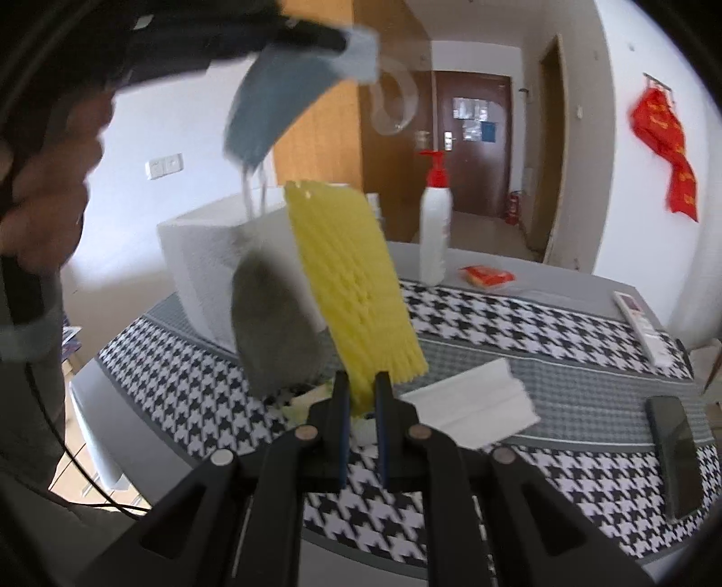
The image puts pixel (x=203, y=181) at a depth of four feet.
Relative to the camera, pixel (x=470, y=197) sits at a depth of eleven feet.
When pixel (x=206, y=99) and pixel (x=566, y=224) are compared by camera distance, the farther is pixel (x=566, y=224).
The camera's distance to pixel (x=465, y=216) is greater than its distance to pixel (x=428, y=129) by two feet.
